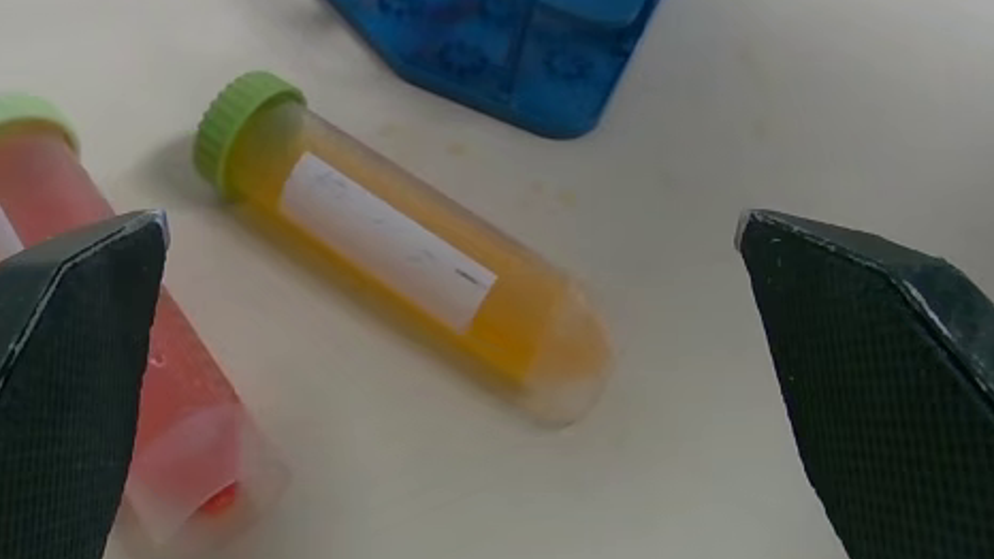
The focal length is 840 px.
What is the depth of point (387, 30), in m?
0.272
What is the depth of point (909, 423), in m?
0.070
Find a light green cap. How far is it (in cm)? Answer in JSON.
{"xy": [254, 90], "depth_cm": 22.0}
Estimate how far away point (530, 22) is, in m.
0.244
